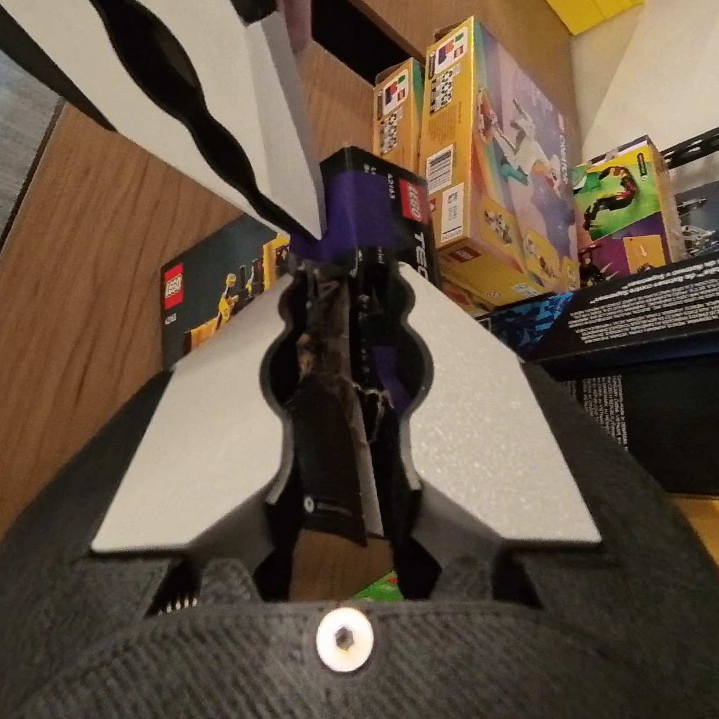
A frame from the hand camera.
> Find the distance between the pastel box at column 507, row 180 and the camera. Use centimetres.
About 31.3 cm.
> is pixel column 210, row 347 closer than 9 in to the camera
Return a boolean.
True
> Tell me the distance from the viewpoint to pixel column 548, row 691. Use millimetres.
About 50 mm.
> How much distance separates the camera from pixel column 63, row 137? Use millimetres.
About 219 mm.
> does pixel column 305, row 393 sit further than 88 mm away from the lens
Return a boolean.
True
